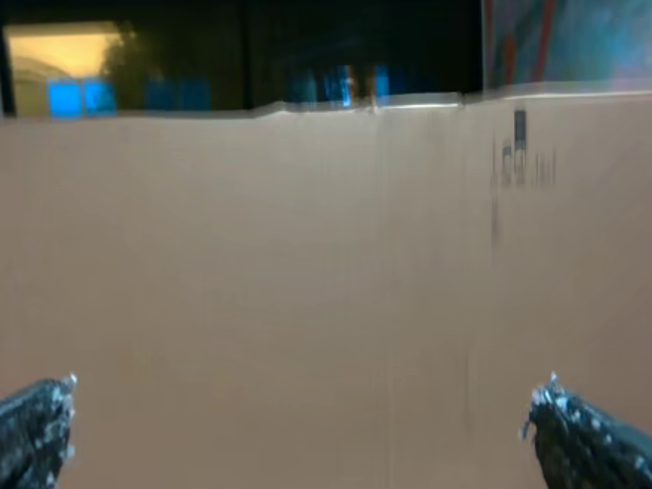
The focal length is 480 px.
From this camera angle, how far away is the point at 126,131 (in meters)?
0.752

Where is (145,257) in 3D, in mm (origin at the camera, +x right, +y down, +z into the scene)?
(-295, 21, 776)

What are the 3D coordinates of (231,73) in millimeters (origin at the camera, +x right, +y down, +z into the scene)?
(-545, -987, 2743)

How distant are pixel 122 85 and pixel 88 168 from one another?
7.253 ft

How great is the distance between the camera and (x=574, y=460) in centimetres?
8.6

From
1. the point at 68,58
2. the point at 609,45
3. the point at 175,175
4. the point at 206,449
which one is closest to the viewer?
the point at 175,175

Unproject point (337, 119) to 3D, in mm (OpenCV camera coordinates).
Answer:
(17, -202, 777)

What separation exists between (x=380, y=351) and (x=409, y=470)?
0.226 meters

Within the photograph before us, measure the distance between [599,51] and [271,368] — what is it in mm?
1837

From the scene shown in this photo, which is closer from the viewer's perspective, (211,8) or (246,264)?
(246,264)

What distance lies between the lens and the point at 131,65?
8.725 ft

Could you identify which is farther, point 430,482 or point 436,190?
point 430,482

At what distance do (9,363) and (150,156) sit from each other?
1.371 ft

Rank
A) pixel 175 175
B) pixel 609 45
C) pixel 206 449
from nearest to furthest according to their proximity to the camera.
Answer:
pixel 175 175, pixel 206 449, pixel 609 45

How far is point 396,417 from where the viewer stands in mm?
845

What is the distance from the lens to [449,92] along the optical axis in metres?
2.886

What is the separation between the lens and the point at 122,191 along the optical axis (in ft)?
2.497

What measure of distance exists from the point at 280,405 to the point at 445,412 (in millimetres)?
288

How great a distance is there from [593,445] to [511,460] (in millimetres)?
917

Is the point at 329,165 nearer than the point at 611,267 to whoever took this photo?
Yes

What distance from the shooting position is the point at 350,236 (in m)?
0.800

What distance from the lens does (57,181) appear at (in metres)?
0.751

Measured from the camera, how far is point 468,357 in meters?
0.844
